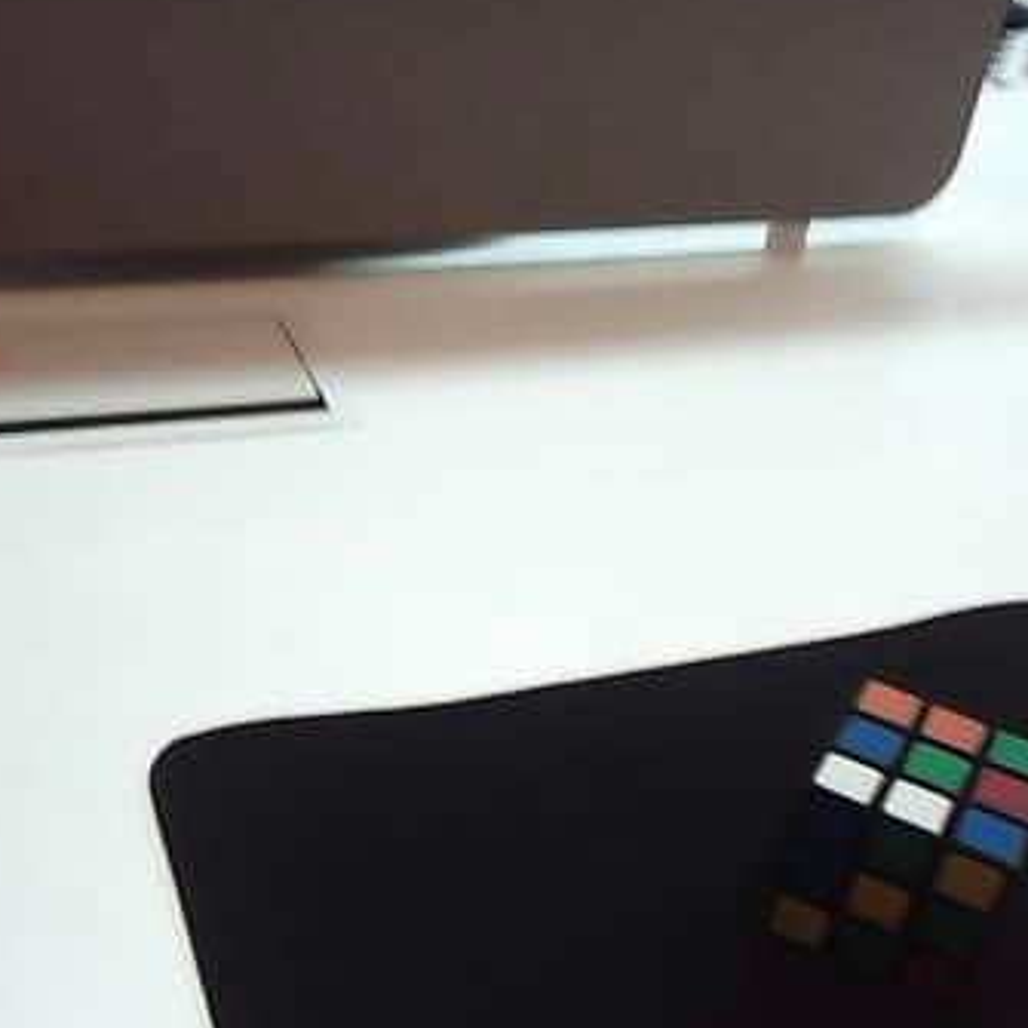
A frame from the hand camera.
Length of the cube @ [925, 799] (longest side)?
(A) 24.7 centimeters
(B) 43.0 centimeters
(C) 14.2 centimeters
(D) 8.2 centimeters
Answer: D
the cube @ [925, 799] how wide
(A) 49.6 centimeters
(B) 11.5 centimeters
(C) 23.8 centimeters
(D) 5.5 centimeters
Answer: D
